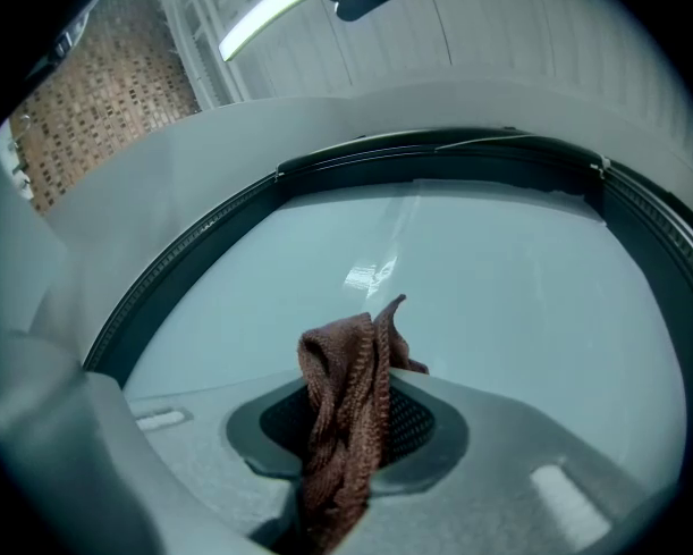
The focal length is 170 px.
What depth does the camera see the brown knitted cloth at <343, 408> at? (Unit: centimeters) The camera sees the brown knitted cloth at <343, 408> at a depth of 7 cm.
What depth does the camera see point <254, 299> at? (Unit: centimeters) The camera sees point <254, 299> at a depth of 22 cm.
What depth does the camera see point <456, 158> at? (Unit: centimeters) The camera sees point <456, 158> at a depth of 28 cm.
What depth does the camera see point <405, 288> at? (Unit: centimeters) The camera sees point <405, 288> at a depth of 16 cm.
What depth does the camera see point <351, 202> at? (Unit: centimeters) The camera sees point <351, 202> at a depth of 35 cm.
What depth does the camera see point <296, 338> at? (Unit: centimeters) The camera sees point <296, 338> at a depth of 16 cm.
